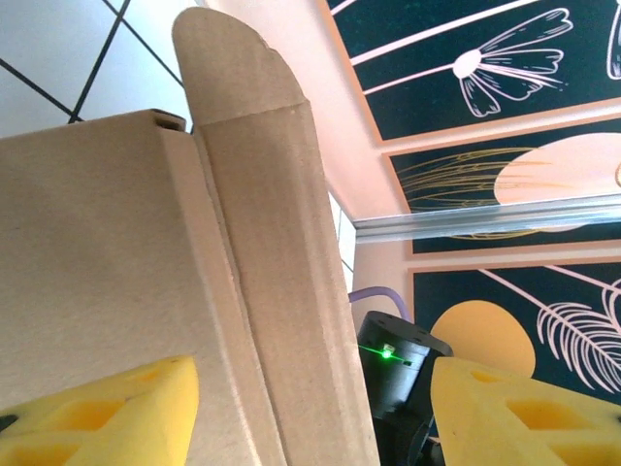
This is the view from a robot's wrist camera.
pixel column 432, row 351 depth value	26 centimeters
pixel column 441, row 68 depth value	48 centimeters
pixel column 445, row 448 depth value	9 centimeters
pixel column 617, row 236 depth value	69 centimeters
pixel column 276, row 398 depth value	13 centimeters
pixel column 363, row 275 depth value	85 centimeters
